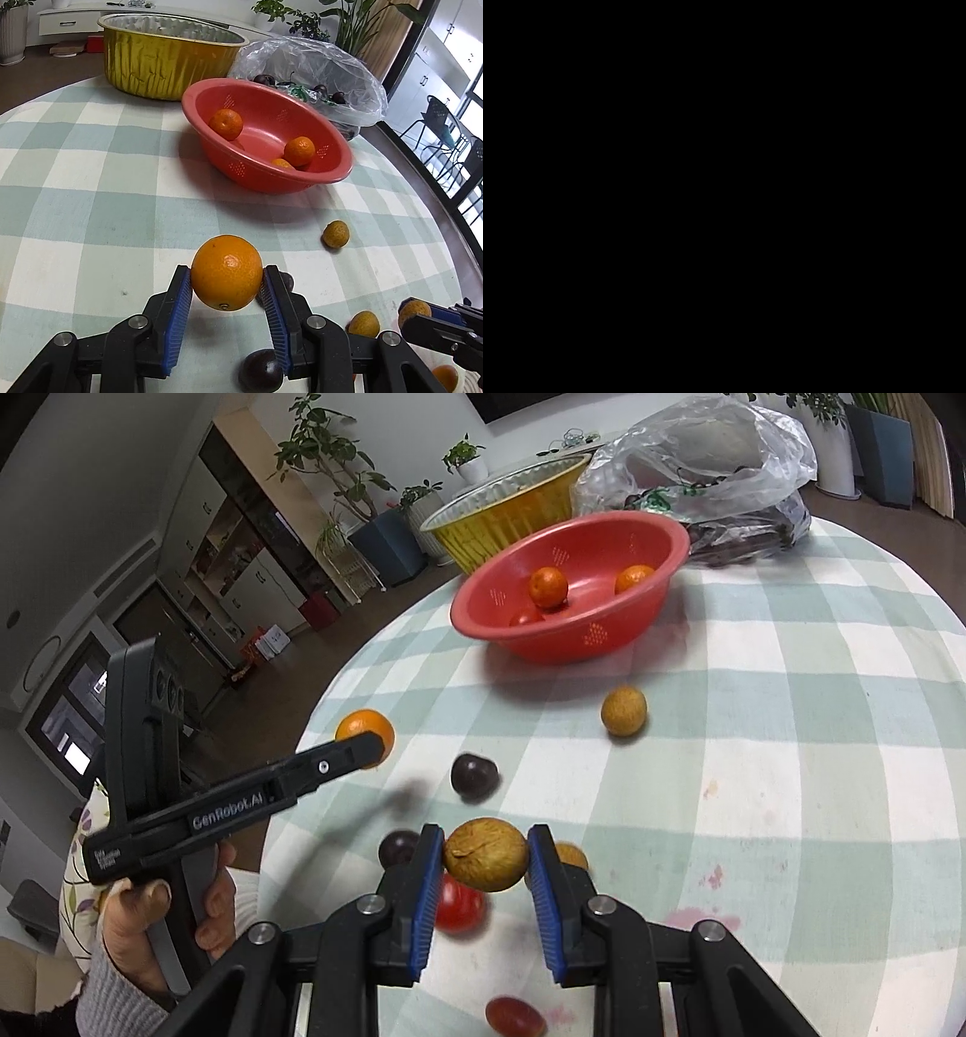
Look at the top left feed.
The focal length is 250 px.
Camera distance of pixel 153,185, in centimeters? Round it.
22 cm
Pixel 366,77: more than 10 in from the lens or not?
Yes
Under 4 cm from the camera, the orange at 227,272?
No
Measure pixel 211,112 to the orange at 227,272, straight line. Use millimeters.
236 mm
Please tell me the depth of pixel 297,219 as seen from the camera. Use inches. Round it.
10 in
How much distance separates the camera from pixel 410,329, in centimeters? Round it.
11 cm
